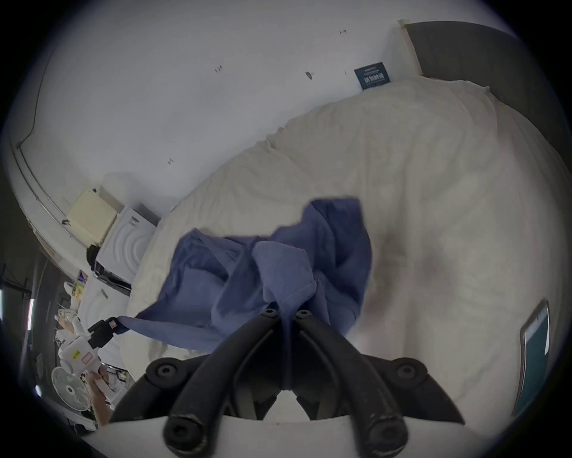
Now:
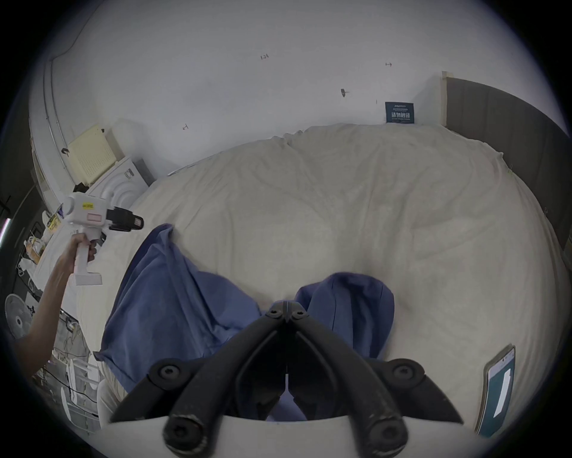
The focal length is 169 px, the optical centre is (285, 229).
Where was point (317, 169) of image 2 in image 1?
[306, 165]
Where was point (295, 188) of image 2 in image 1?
[290, 192]
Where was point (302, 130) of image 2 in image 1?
[283, 125]
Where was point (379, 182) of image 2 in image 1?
[373, 160]
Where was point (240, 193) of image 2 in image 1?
[240, 213]
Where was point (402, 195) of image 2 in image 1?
[400, 168]
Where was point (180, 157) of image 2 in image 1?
[176, 189]
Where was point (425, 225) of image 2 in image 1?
[433, 195]
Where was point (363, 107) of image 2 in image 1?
[334, 83]
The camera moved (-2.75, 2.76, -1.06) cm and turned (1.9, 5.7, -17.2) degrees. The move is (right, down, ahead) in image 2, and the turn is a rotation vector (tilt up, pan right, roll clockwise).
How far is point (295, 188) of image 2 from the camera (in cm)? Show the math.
In image 1: (290, 192)
Lens distortion: small
Without the rotation = (290, 192) rotated by (-1.9, -5.7, 17.2) degrees = (283, 198)
Disparity in x = 283 - 295 = -12 px
Pixels from centre = 283 - 285 = -2 px
Depth = (focal length * move right - pixels from centre * move ahead) / disparity = (169 * (-2.75) - (-2) * (-1.06)) / (-12) = (-464.75 - 2.12) / (-12) = -466.87 / (-12) = 38.9 cm
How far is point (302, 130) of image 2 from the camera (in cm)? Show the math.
In image 1: (283, 125)
Lens distortion: too large to triangulate
Depth: about 82.2 cm
